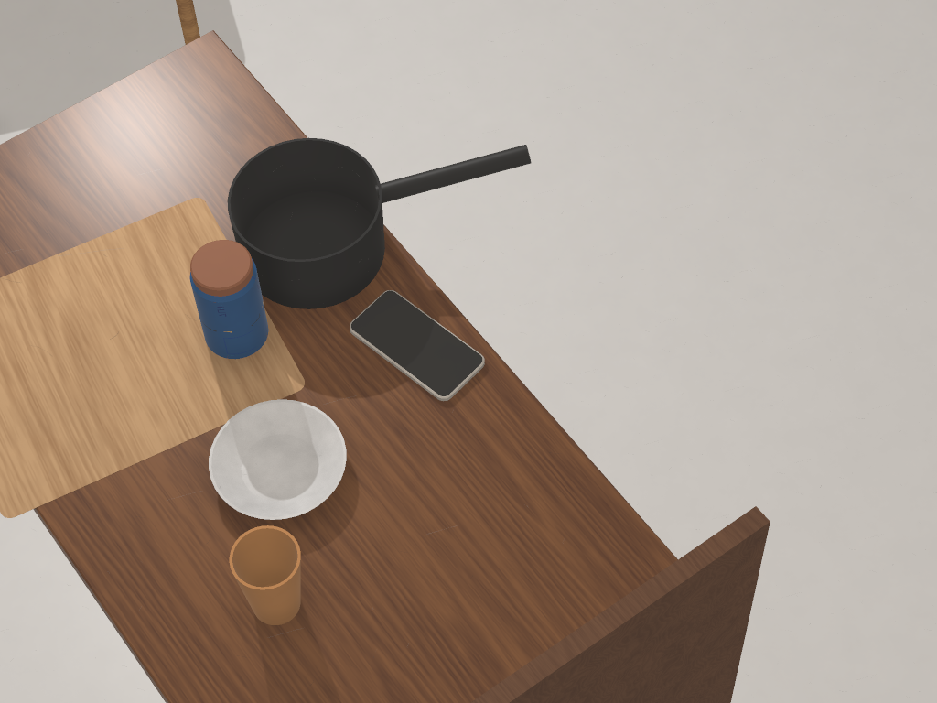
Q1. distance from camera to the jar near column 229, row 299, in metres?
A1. Around 2.07 m.

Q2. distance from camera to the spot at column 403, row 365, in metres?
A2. Around 2.15 m.

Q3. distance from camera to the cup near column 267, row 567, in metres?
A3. Around 2.00 m.

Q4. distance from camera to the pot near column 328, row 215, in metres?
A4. Around 2.27 m.

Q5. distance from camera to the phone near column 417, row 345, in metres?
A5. Around 2.17 m.

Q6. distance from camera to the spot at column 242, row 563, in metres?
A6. Around 1.96 m.

